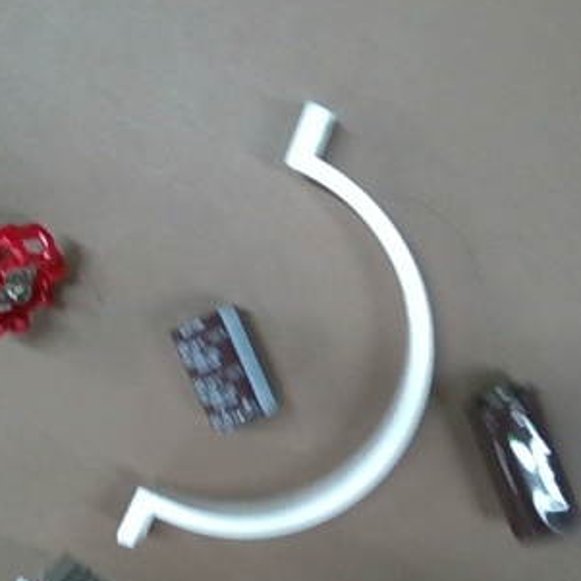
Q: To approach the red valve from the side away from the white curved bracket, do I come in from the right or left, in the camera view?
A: left
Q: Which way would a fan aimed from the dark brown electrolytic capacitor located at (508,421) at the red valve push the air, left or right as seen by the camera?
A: left
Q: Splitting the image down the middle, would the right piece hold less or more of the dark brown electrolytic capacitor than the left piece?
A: more
